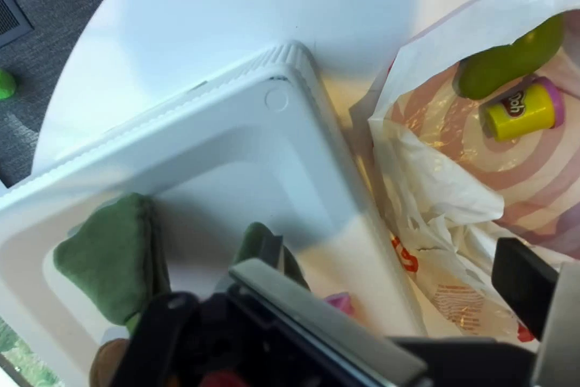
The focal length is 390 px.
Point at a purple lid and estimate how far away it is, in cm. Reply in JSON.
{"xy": [553, 93], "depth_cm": 35.4}
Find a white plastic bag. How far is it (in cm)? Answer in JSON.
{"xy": [441, 210], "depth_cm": 33.3}
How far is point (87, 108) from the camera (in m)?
0.40
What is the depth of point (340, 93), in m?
0.39
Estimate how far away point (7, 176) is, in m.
1.22
